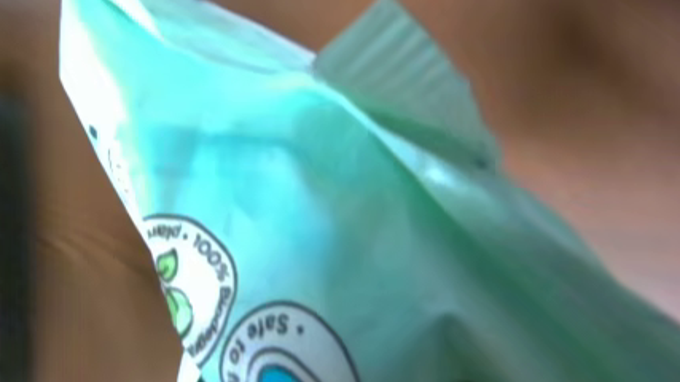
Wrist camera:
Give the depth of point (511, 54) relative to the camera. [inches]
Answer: About 7.7 in.
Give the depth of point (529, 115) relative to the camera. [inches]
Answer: About 7.7 in.
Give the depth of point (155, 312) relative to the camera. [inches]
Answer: About 13.6 in.
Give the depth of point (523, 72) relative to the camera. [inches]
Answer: About 7.7 in.
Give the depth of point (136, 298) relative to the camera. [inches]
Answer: About 14.1 in.
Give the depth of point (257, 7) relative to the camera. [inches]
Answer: About 10.5 in.
